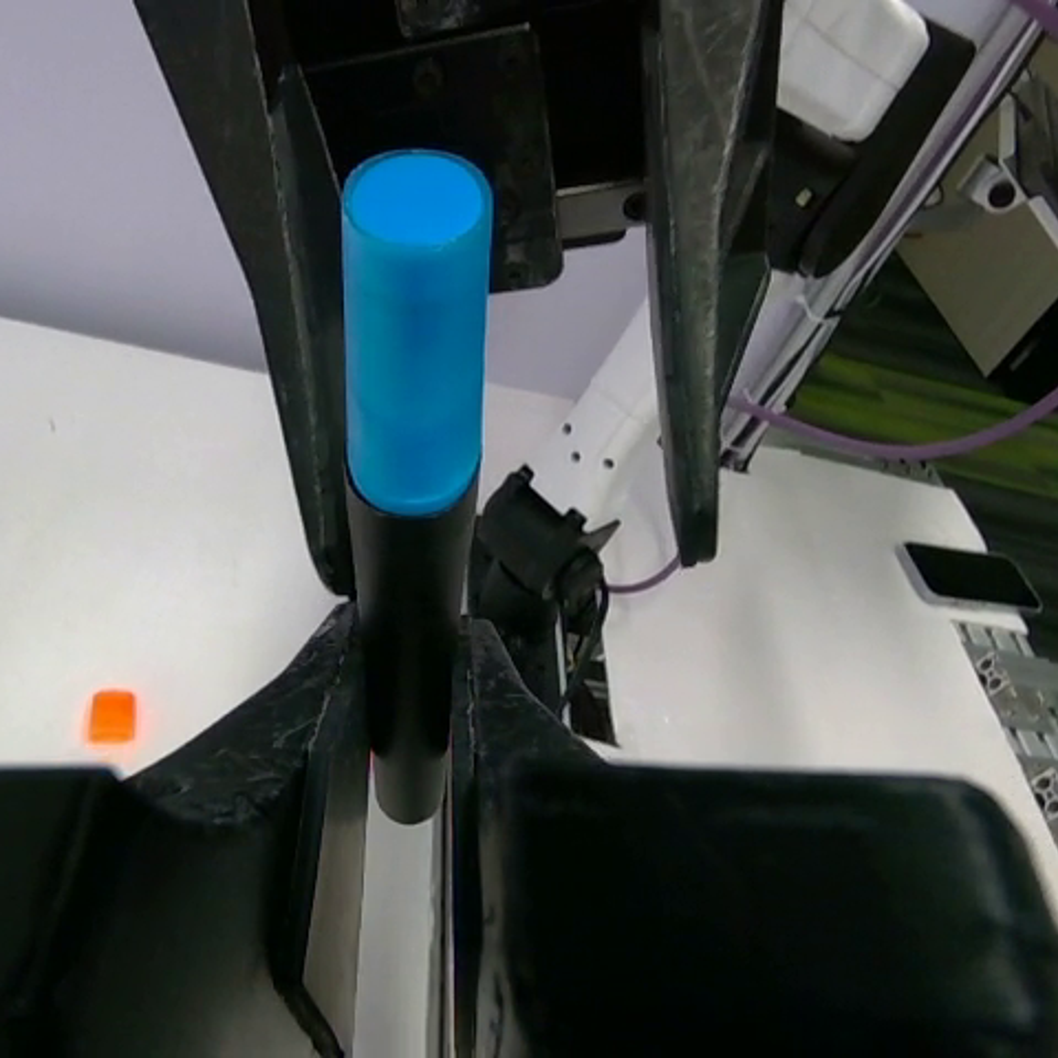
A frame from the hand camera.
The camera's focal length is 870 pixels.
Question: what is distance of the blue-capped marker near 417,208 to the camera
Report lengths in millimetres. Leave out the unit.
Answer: 82

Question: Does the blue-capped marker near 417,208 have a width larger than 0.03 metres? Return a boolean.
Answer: False

